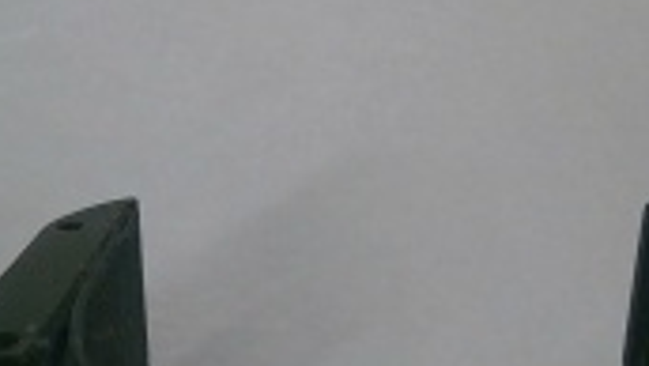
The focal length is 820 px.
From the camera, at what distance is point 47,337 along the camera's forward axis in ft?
0.23

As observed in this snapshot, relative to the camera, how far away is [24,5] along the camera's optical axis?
6.48 inches

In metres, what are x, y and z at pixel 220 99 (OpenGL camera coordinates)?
(-0.021, 0.017, -0.170)

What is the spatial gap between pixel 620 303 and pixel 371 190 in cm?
6.1

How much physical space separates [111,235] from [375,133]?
0.318ft

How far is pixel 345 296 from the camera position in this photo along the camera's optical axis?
0.16 m

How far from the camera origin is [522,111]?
7.81 inches

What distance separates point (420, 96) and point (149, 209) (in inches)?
2.77

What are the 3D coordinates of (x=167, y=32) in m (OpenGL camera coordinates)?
(-0.033, 0.031, -0.173)

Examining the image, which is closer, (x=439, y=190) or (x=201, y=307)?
(x=201, y=307)

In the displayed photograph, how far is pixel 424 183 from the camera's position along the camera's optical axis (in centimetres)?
17.8

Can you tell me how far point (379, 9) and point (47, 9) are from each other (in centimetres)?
7.6

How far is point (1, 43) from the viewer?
15.9 centimetres

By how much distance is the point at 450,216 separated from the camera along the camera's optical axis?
0.17 metres

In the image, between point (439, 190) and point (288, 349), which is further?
point (439, 190)

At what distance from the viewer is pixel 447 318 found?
16.2 cm

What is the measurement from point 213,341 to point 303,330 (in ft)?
0.06

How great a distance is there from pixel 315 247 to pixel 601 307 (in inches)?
2.59

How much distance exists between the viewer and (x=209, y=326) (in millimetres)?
145

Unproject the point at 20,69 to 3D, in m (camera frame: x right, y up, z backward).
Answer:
(-0.058, 0.021, -0.157)
